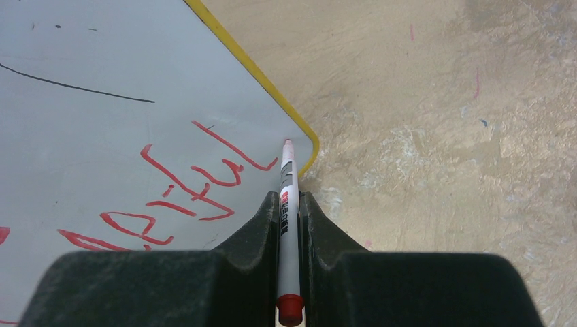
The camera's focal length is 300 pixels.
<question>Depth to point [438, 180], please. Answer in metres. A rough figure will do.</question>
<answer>The range from the camera to point [438, 180] is 0.23 m.</answer>
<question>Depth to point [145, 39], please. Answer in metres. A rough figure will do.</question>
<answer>The range from the camera to point [145, 39] is 0.13 m.</answer>
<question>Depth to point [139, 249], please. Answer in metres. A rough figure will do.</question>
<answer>The range from the camera to point [139, 249] is 0.19 m.</answer>
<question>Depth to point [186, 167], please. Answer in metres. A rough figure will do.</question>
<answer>The range from the camera to point [186, 167] is 0.18 m.</answer>
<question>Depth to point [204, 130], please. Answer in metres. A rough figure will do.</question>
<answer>The range from the camera to point [204, 130] is 0.17 m.</answer>
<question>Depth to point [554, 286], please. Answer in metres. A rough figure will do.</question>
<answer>The range from the camera to point [554, 286] is 0.20 m.</answer>
